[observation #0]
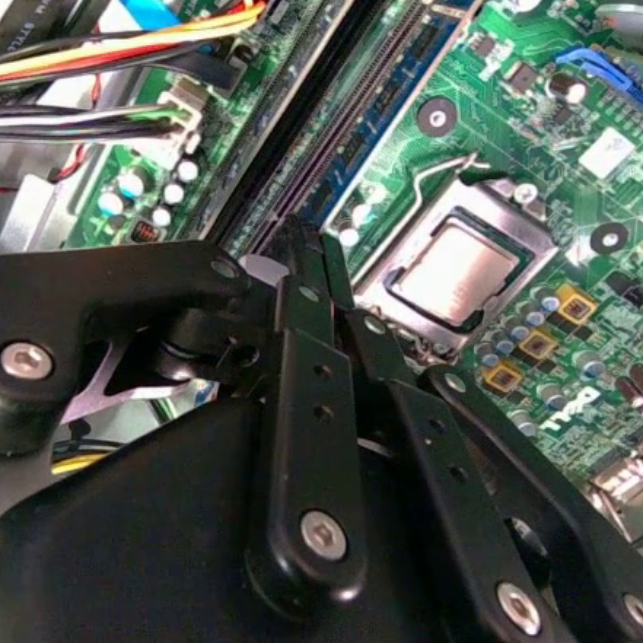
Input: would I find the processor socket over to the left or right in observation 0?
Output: right
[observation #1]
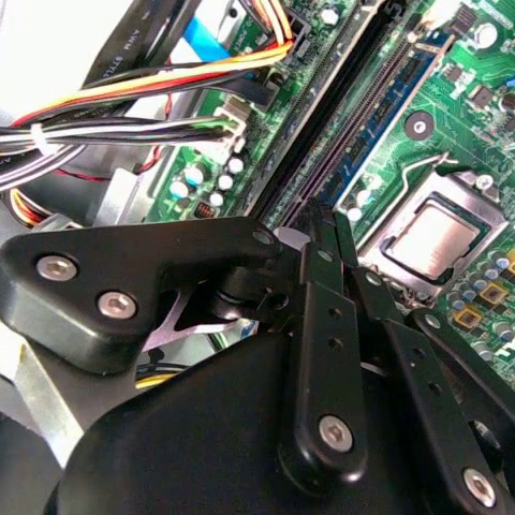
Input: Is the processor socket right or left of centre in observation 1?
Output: right
